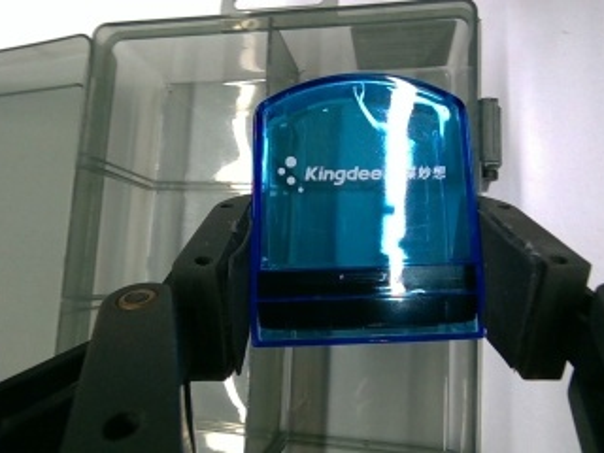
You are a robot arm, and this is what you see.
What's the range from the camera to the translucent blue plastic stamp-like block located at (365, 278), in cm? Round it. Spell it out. Eight centimetres.
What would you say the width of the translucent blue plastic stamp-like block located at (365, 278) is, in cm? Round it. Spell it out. Five centimetres.
